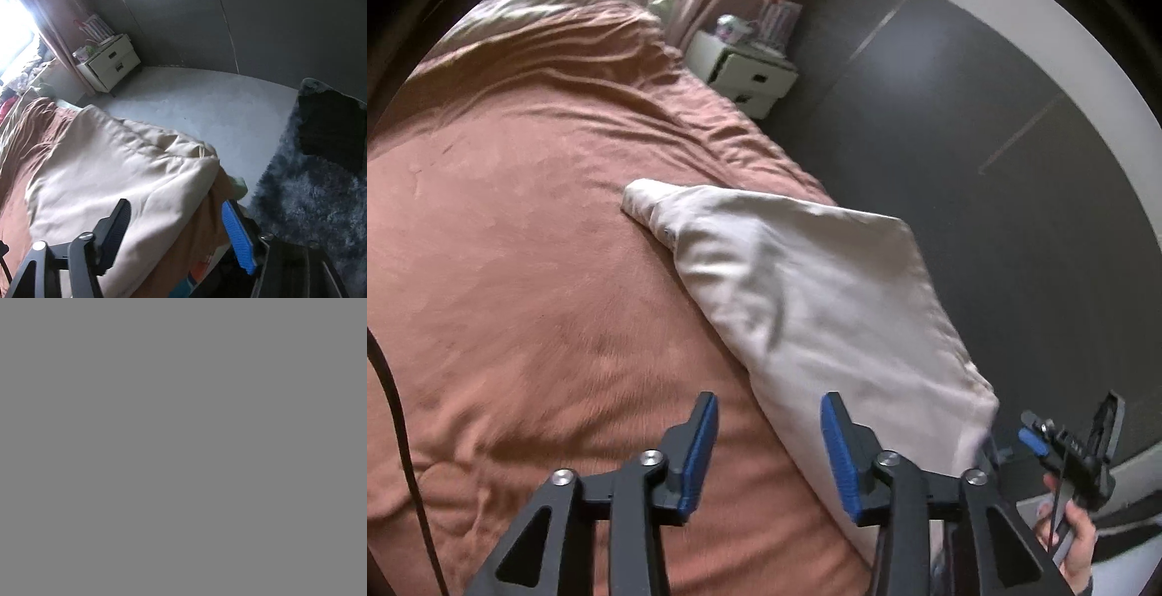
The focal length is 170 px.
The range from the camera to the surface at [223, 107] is 0.878 meters.
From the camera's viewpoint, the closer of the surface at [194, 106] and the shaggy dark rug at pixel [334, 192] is the shaggy dark rug at pixel [334, 192].
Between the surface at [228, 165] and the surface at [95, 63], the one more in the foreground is the surface at [228, 165].
